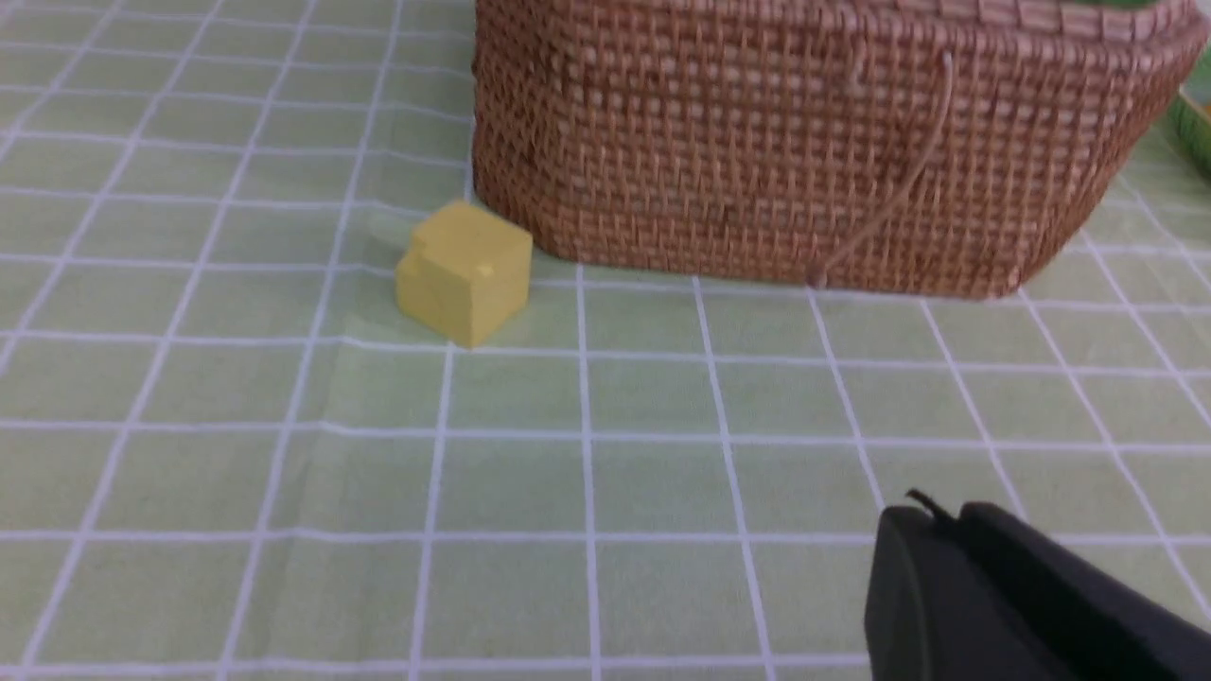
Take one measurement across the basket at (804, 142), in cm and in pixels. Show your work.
Real size: about 25.7 cm
Edge pixels: (472, 149), (1131, 149)
Size in the image = 1131 - 472 = 659 px
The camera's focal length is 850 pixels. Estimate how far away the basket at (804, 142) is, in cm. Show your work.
Depth = focal length * real size / size in the image = 850 * 25.7 / 659 = 33.1 cm
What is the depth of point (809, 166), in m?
0.31
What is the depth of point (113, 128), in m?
0.38
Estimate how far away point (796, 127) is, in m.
0.30
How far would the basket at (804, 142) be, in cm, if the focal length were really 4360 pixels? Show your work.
Depth = focal length * real size / size in the image = 4360 * 25.7 / 659 = 170.0 cm
